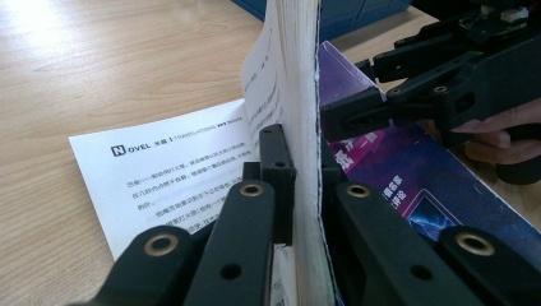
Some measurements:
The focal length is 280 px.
Is it the spot at pixel x=342, y=130 or the spot at pixel x=338, y=63 that's farther from the camera? Answer in a sentence.
Answer: Comparing how far the spot at pixel x=342, y=130 and the spot at pixel x=338, y=63 are from the camera, the farther is the spot at pixel x=338, y=63.
What is the distance between the camera and the spot at pixel x=100, y=12? Answer in a sentence.
Answer: From the lens, the spot at pixel x=100, y=12 is about 236 millimeters away.
From the camera, how far is the spot at pixel x=385, y=33? Answer in a sentence.
Answer: The range from the camera to the spot at pixel x=385, y=33 is 333 millimeters.
